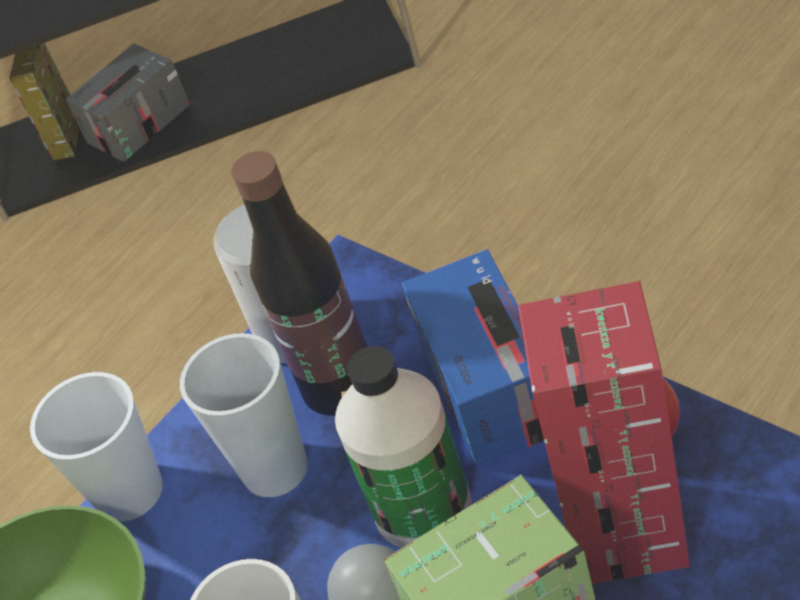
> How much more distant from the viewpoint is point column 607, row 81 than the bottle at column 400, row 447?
Subtracting the depth of the bottle at column 400, row 447 from that of point column 607, row 81 gives 1.27 m.
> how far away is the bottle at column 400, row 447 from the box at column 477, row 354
The Euclidean distance from the box at column 477, row 354 to the bottle at column 400, row 447 measures 0.12 m.
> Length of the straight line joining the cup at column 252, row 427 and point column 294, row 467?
Taking depth into account, the cup at column 252, row 427 and point column 294, row 467 are 0.07 m apart.
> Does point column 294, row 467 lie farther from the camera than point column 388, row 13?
no
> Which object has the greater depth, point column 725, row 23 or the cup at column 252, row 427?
Given point column 725, row 23 and the cup at column 252, row 427, the farther one from the lens is point column 725, row 23.
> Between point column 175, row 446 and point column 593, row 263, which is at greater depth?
In terms of distance to the camera, between point column 175, row 446 and point column 593, row 263 the larger belongs to point column 593, row 263.
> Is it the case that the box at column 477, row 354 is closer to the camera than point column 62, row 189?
yes
